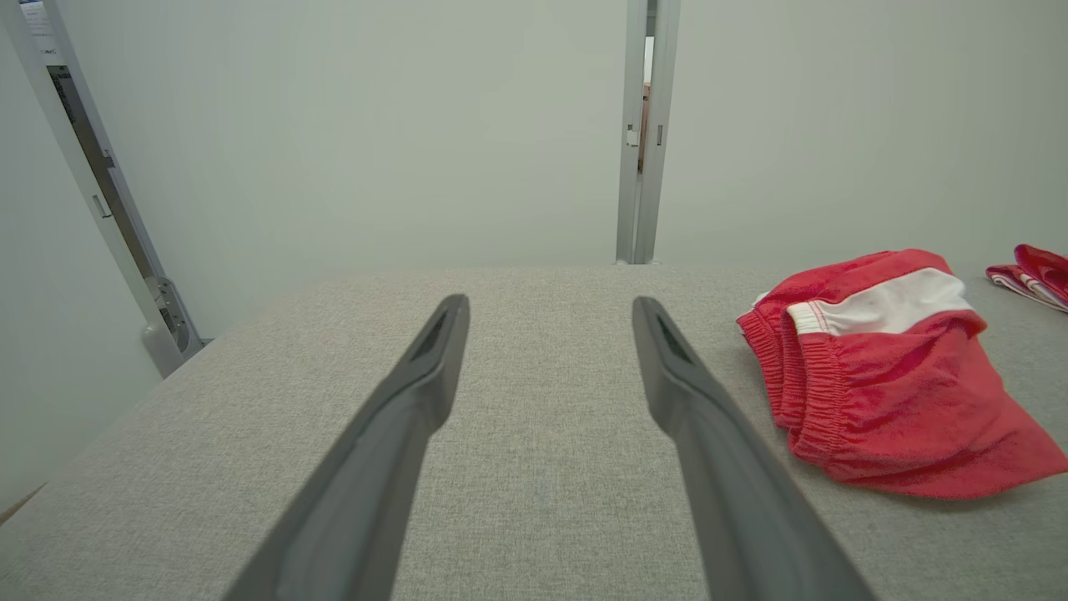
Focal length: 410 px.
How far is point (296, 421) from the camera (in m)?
0.294
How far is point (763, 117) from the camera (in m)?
0.713
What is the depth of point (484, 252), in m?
0.849
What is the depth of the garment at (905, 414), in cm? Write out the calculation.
Actual size ≈ 14.6 cm
Edge pixels: (818, 269), (955, 497)
Size in pixels = √((955 − 818)² + (497 − 269)²) = 266 px
Depth = focal length × actual size ÷ size in pixels = 410 × 14.6 ÷ 266 = 22.5 cm
